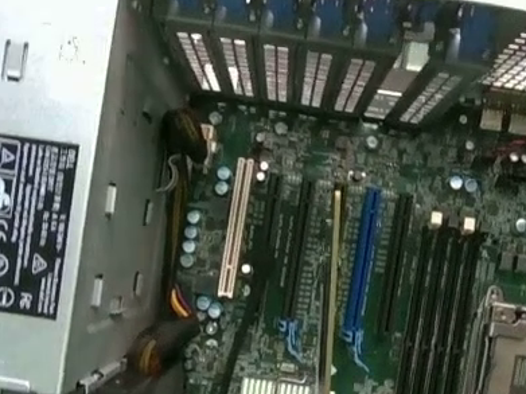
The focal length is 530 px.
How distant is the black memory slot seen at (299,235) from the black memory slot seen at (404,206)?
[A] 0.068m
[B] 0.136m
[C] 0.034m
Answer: [A] 0.068m
